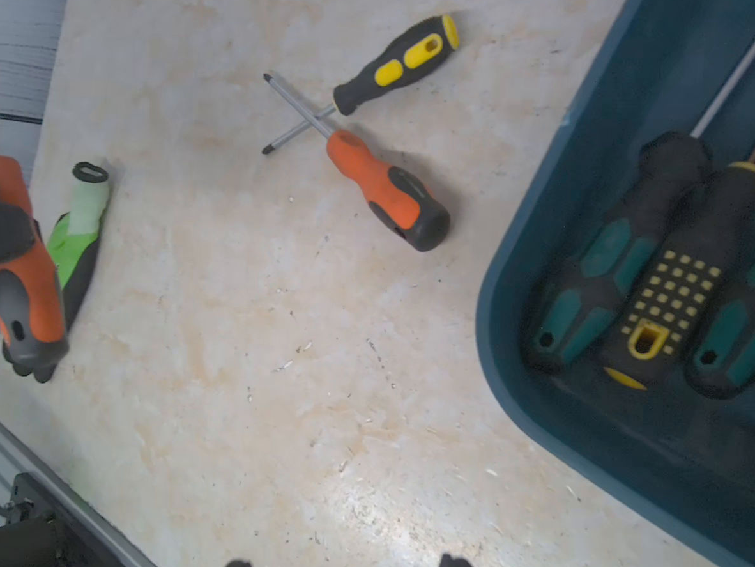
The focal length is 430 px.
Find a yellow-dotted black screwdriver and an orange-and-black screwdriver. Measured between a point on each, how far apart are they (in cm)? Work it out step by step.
Yellow-dotted black screwdriver: at (422, 48), depth ≈ 24.6 cm
Orange-and-black screwdriver: at (22, 283), depth ≈ 18.1 cm
Difference in the image plane ≈ 22.3 cm
Depth difference = 24.6 - 18.1 = 6.5 cm
Distance = √(difference in the image plane² + depth difference²) = √(22.3² + 6.5²) = 23.2 cm
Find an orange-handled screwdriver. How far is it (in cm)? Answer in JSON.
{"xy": [401, 200], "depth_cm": 23.8}
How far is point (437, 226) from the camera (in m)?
0.237
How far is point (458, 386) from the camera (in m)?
0.244
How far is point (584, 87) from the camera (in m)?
0.162
